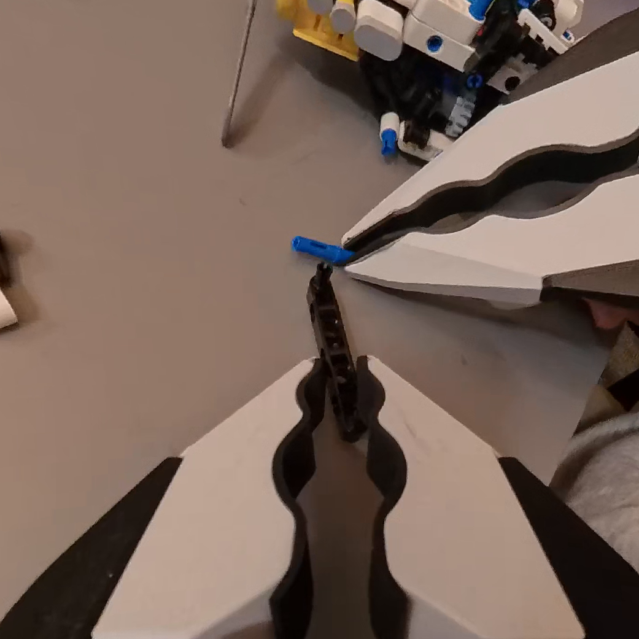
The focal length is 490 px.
As seen in the photo, which lies farther from the camera: the spot at column 53, row 320 or the spot at column 302, row 323?
a. the spot at column 53, row 320 b. the spot at column 302, row 323
-> b.
As seen in the photo, which lies farther from the camera: the spot at column 72, row 346 or the spot at column 5, row 22?
a. the spot at column 5, row 22 b. the spot at column 72, row 346
-> a.
How far away does the spot at column 199, row 379 sit from the point where this was shot?
a. 14.3 cm b. 27.3 cm c. 7.5 cm
-> a.
What's the depth of the spot at column 0, row 348 in this frame?
a. 5.9 cm b. 12.7 cm c. 1.3 cm d. 2.7 cm
-> b.
distance camera the spot at column 610, row 234
a. 13.9 cm b. 21.9 cm
-> a.
